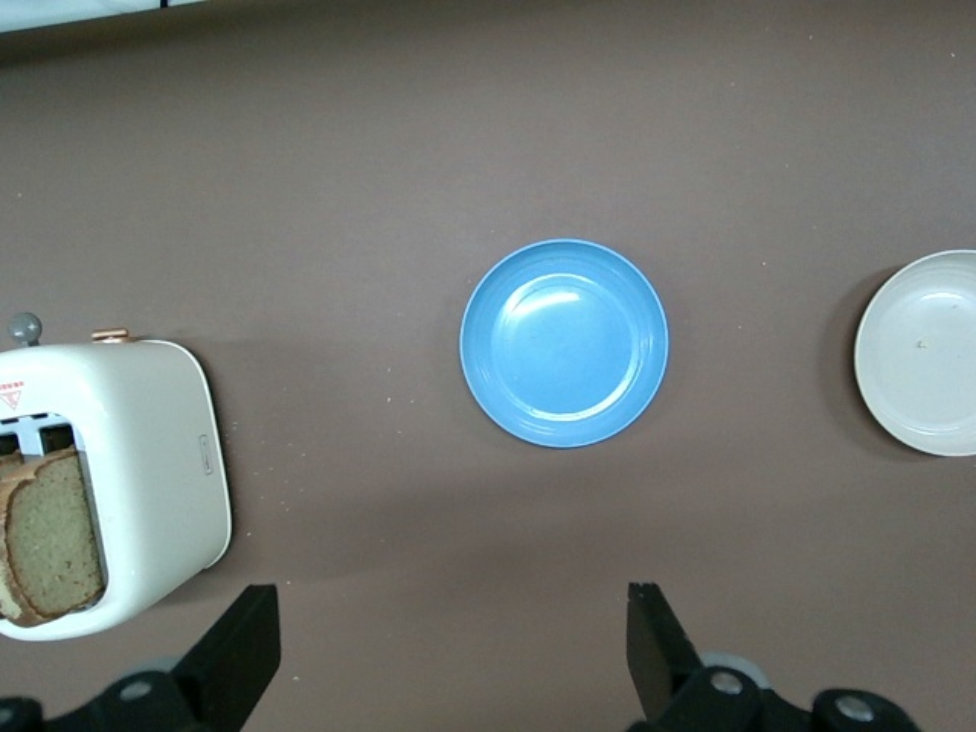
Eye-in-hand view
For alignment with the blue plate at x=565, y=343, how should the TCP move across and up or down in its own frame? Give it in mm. 79 mm to the right, then 54 mm up
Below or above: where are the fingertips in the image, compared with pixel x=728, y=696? above
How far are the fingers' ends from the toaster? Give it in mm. 405 mm
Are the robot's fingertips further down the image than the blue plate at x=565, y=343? yes
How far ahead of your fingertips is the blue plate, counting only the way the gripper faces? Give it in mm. 422 mm
